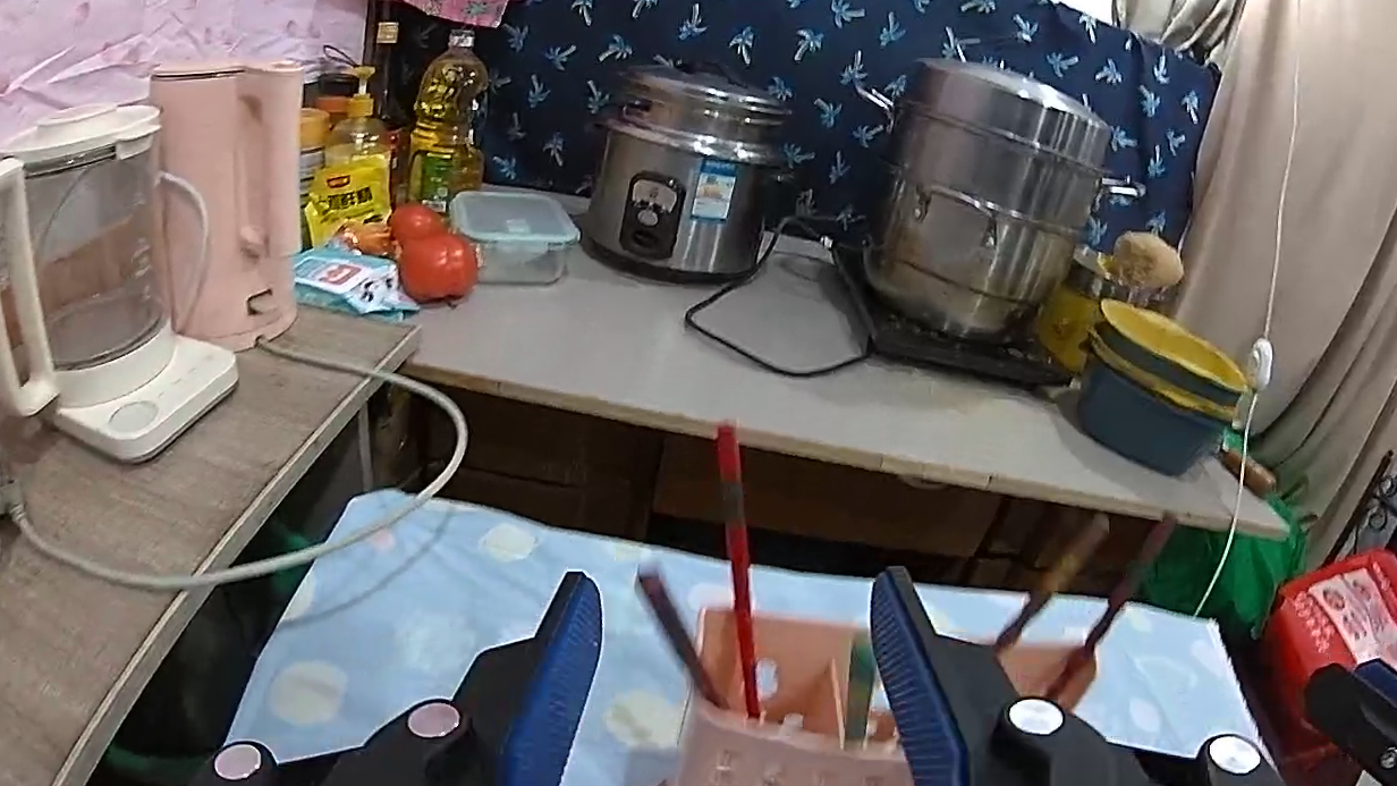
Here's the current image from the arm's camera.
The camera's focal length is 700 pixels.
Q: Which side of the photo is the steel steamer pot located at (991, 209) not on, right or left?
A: left
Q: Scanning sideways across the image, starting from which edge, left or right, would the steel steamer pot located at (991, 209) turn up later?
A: left
